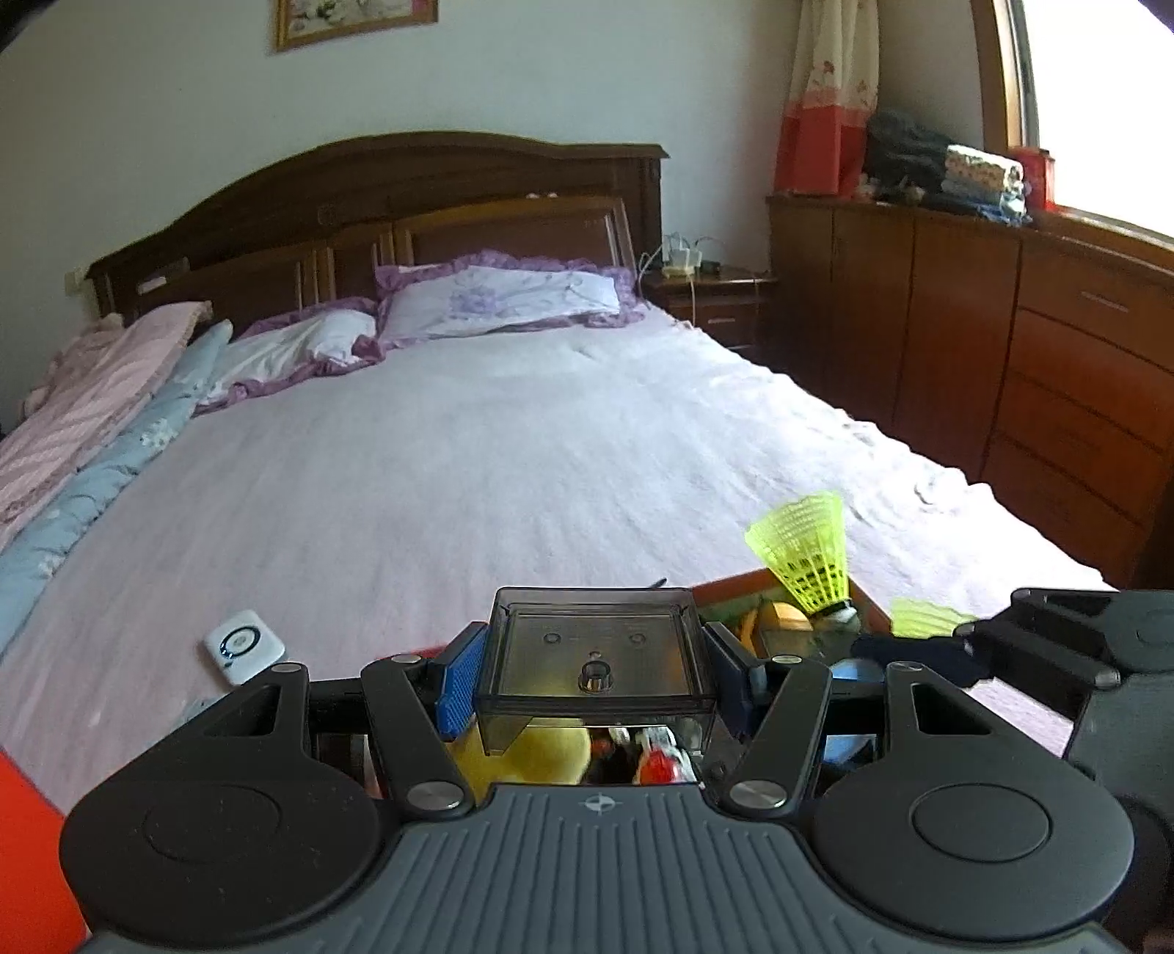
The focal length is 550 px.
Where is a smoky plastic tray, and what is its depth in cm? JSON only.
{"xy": [569, 657], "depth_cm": 13.5}
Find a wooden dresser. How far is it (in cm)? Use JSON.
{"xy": [1017, 356], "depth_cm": 101.4}
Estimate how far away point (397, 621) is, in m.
0.425
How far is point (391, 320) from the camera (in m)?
1.375
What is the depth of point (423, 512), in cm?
58.0
